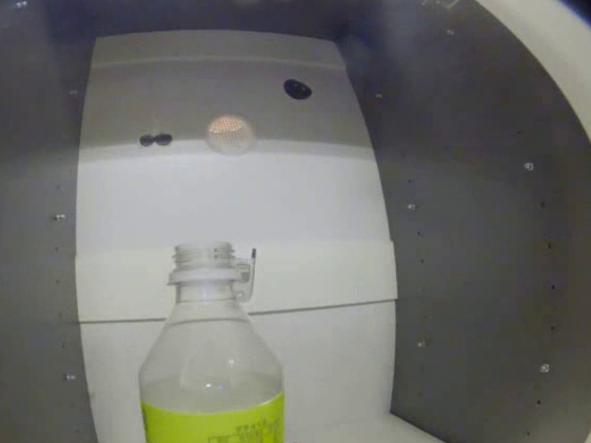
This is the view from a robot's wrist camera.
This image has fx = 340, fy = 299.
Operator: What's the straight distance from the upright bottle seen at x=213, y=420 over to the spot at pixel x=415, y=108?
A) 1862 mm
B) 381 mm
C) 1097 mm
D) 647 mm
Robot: B
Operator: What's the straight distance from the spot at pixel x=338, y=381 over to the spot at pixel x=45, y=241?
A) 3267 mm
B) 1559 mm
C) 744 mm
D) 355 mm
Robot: D
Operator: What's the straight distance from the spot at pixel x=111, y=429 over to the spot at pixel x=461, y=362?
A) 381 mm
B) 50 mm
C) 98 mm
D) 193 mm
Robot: A
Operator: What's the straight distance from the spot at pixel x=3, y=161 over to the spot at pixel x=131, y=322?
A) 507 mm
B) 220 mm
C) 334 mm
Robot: B
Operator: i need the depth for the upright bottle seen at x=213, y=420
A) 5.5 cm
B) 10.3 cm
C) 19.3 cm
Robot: B
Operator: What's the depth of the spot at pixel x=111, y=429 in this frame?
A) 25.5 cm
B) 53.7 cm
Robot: A
